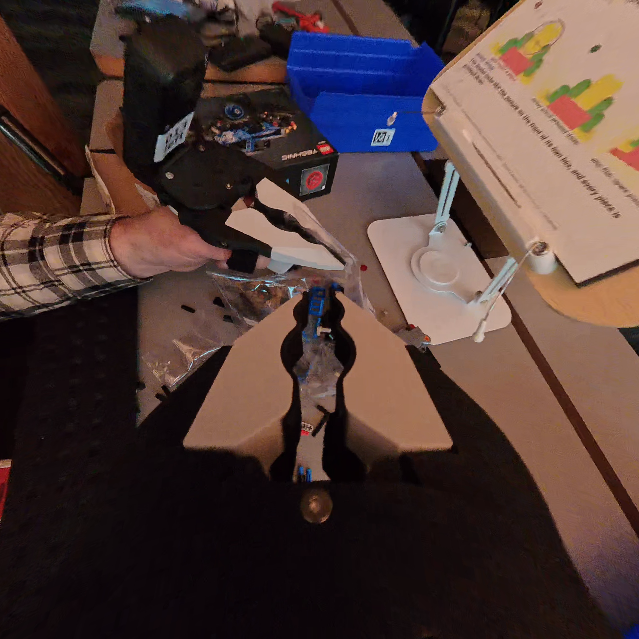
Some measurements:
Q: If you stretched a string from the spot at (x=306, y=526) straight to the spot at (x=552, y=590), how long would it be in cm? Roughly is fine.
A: 4
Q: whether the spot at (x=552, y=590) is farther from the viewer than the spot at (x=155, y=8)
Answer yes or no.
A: no
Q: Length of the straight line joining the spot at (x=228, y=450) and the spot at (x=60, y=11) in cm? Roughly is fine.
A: 351
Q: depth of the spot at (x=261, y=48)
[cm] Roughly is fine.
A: 55
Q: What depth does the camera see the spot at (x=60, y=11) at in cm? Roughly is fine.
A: 196
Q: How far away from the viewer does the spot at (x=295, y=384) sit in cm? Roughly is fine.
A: 8
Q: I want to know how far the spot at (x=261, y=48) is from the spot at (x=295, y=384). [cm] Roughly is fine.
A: 75
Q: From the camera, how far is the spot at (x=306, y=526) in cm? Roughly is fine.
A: 5
